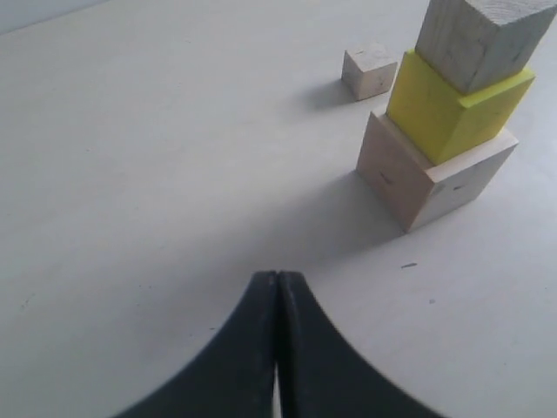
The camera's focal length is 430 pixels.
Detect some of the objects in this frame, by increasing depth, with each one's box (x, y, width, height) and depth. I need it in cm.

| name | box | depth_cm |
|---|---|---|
| wooden block | [416, 0, 141, 94] | 24.2 |
| yellow block | [387, 51, 148, 114] | 28.3 |
| wooden block | [357, 109, 161, 123] | 32.8 |
| wooden block | [342, 43, 56, 57] | 42.8 |

